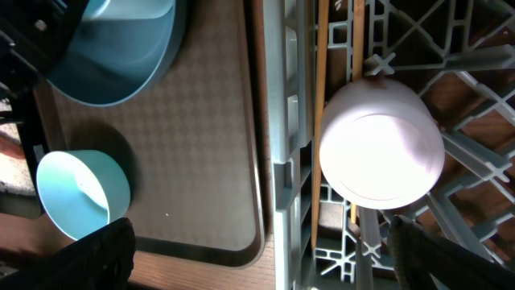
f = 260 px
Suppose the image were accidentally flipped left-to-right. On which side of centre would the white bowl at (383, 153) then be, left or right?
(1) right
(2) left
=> (2)
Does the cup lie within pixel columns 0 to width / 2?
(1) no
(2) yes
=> (2)
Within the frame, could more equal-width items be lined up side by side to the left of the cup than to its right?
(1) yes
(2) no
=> (2)
